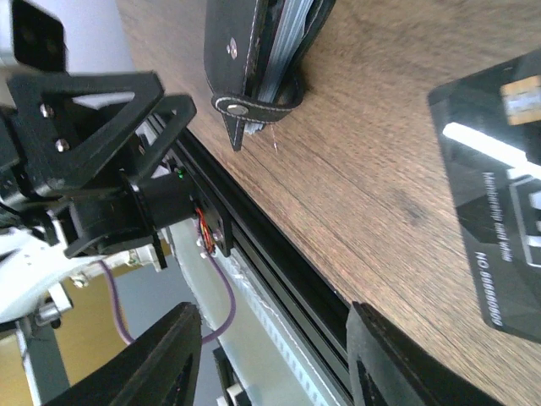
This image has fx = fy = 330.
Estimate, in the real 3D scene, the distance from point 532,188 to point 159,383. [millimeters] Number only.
105

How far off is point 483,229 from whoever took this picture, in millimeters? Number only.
106

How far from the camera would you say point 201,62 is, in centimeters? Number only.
26.7

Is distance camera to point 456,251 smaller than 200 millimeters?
Yes.

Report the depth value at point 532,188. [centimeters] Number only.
8.9

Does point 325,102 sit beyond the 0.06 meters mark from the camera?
Yes.

